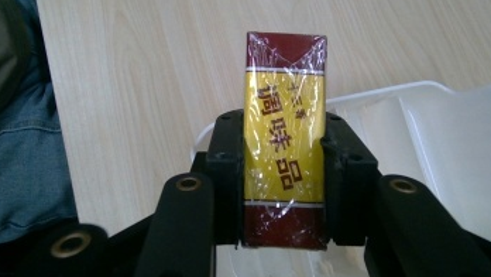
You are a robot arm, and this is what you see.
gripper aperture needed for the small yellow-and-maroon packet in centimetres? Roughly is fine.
About 2cm, judging by the image.
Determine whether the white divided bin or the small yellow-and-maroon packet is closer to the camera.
The small yellow-and-maroon packet.
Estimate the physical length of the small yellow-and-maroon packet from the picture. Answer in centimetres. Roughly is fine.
close to 6cm
